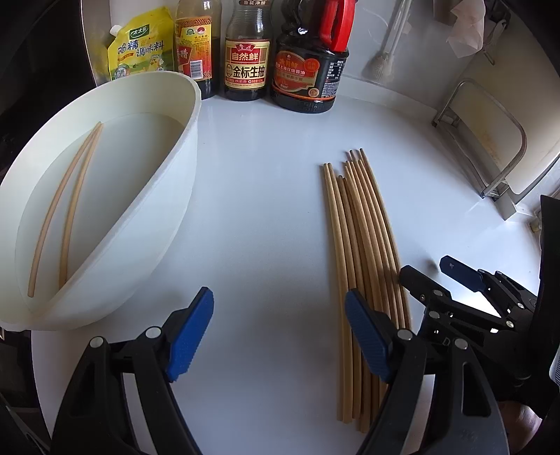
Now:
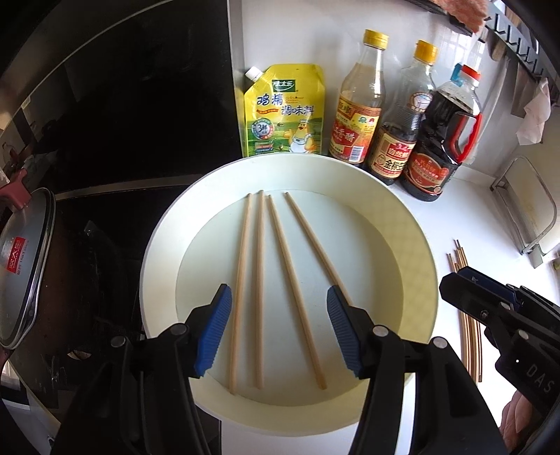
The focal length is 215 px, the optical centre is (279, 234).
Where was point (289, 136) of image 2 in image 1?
hidden
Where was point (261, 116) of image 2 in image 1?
[120, 63]
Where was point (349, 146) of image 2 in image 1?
[186, 63]
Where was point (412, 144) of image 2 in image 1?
[260, 42]
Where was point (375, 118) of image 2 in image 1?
[204, 26]
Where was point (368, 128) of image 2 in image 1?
[200, 39]
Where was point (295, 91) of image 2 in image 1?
[149, 33]
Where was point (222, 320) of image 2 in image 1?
on the gripper
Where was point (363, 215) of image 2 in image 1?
[178, 121]
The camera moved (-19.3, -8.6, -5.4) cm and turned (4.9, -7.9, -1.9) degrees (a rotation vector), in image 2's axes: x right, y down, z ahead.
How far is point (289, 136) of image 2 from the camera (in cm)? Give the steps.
Same point in image 1: hidden, so can't triangulate
Depth by eye ~ 32.2 cm
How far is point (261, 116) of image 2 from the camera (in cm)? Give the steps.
Same point in image 1: (120, 63)
Lens distortion: too large to triangulate
Depth by eye ~ 29.9 cm
